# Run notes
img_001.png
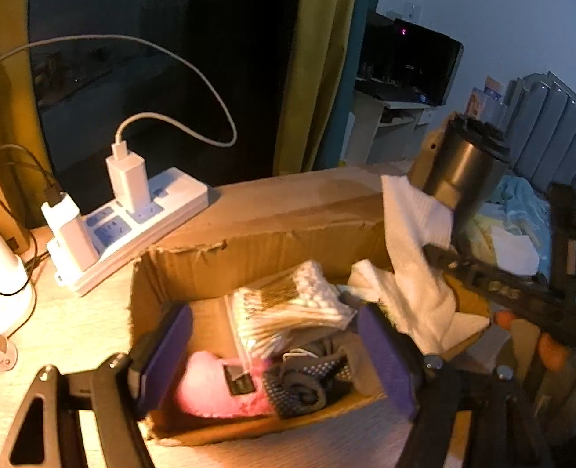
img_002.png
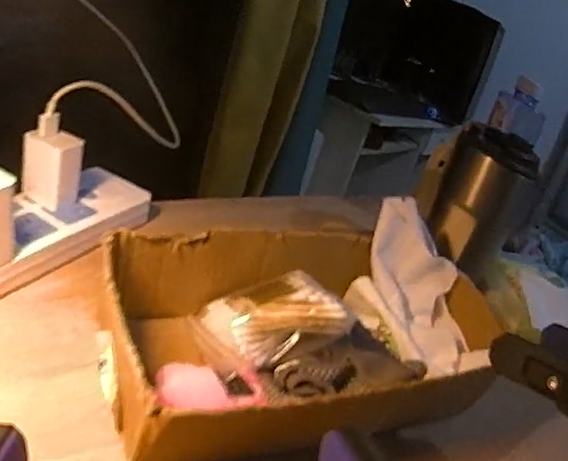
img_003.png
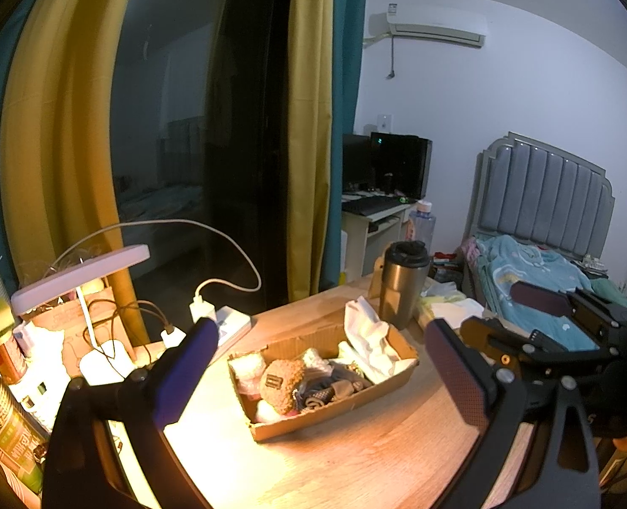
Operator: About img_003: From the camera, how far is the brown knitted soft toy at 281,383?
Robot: It's 295 mm away.
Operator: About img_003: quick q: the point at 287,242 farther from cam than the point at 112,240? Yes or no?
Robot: yes
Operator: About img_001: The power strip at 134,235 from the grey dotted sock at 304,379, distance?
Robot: Somewhere around 199 mm.
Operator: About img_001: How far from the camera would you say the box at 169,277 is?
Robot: Its depth is about 191 mm.
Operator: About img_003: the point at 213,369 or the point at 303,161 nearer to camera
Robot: The point at 213,369 is nearer the lens.
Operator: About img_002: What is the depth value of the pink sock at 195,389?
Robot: About 219 mm.
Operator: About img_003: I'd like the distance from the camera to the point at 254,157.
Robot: Roughly 973 mm from the viewpoint.
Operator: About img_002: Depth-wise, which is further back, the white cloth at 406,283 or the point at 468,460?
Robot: The white cloth at 406,283 is more distant.
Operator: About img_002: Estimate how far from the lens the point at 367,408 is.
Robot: Approximately 232 mm.
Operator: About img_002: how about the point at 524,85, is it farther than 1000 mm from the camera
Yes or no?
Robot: no
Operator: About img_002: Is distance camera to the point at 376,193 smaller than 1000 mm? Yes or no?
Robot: no
